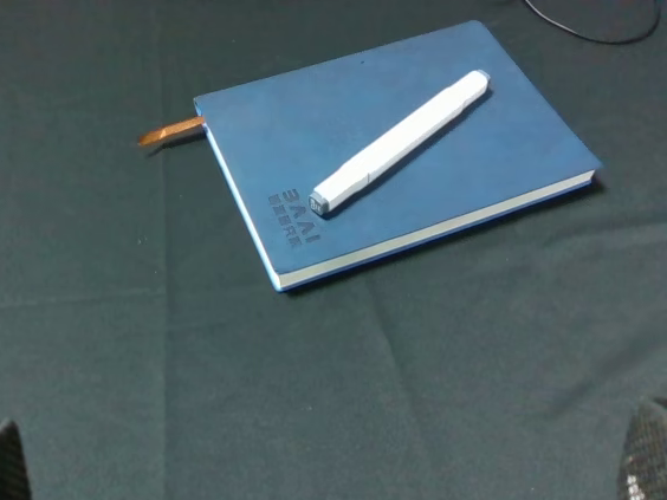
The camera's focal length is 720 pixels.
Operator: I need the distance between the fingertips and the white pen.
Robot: The gap is 0.341 meters.
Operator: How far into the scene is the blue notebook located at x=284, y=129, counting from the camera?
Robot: Close to 0.445 meters.
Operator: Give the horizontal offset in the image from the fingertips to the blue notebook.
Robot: Around 0.008 meters left.
